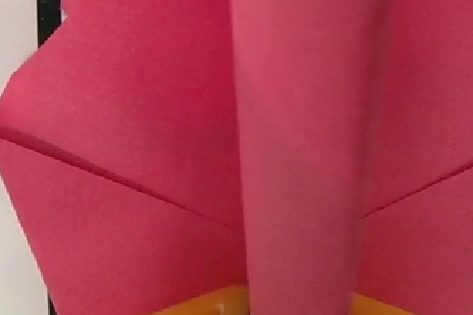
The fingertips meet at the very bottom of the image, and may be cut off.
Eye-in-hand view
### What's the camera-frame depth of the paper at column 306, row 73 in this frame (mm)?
86 mm.

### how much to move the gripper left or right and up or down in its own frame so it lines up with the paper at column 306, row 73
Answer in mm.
Right: 5 mm, up: 38 mm.

